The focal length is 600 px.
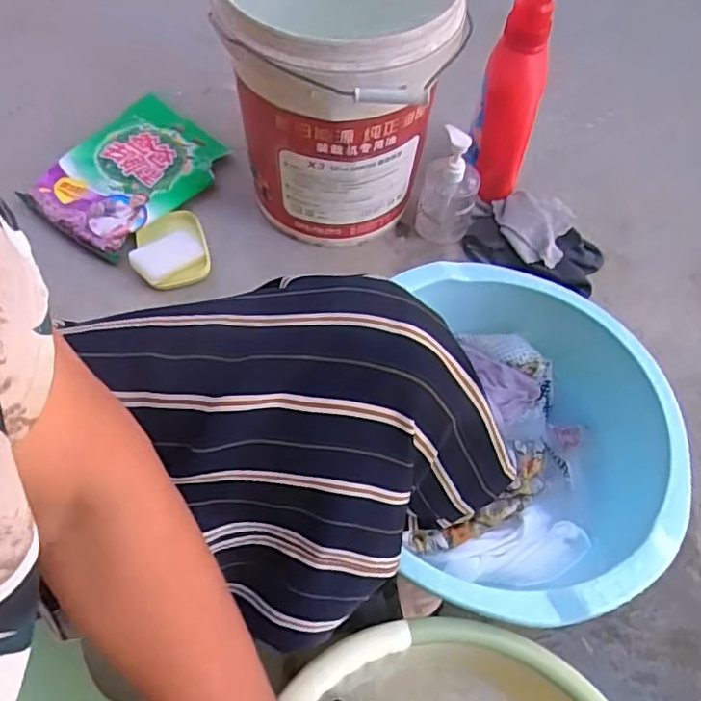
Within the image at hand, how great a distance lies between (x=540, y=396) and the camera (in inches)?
29.79

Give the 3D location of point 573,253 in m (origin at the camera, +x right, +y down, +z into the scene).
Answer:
(0.346, -0.150, 0.939)

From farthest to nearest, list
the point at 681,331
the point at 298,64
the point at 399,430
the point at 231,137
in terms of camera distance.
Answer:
the point at 231,137 > the point at 681,331 > the point at 298,64 > the point at 399,430

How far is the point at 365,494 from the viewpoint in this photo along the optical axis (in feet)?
1.164

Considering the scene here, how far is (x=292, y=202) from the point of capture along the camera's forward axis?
0.898 metres

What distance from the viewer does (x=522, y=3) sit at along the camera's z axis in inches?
30.68

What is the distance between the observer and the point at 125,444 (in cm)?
28.7

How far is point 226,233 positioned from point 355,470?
0.728 m

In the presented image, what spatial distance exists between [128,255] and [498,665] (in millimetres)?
714

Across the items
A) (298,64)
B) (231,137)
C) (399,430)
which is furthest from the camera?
(231,137)

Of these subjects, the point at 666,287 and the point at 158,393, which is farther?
the point at 666,287

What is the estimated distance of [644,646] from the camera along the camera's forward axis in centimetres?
68.5

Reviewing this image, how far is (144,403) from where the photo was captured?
1.139ft

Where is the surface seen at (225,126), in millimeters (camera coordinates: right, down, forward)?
(-266, -477, 1289)

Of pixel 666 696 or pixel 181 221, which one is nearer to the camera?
pixel 666 696

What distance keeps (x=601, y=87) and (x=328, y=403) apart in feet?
3.092

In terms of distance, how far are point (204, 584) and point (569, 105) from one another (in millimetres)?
990

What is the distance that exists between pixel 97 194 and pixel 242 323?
0.698 meters

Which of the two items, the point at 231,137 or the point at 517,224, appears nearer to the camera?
the point at 517,224

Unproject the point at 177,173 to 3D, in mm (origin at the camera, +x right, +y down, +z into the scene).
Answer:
(-282, -288, 985)

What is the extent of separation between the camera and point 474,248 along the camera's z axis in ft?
3.199

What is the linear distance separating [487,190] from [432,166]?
98 mm

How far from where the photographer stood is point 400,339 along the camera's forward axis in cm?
33.6
